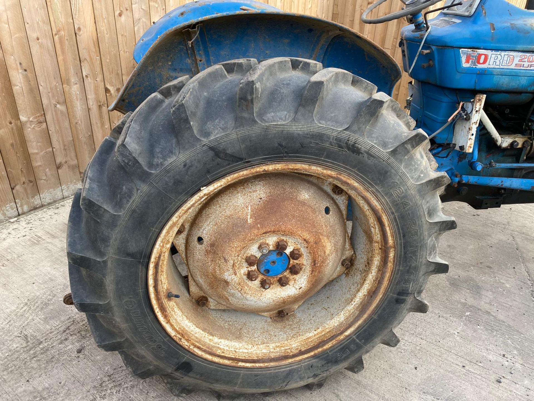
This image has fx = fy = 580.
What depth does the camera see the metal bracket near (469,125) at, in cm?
217.5 centimetres

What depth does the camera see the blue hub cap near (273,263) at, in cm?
172.6 centimetres

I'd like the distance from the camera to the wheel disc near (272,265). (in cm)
172.8 centimetres

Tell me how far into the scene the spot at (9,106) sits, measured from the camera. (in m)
2.761 metres

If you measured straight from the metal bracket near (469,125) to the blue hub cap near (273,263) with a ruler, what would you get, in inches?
38.6 inches

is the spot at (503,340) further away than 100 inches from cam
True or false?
false

